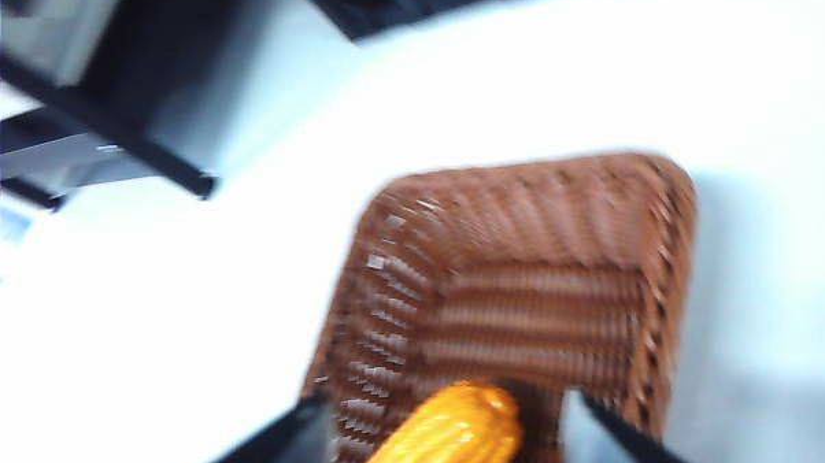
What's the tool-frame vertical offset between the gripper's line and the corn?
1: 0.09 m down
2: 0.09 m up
1: 0.09 m down
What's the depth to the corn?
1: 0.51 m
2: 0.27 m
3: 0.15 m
2: 0.27 m
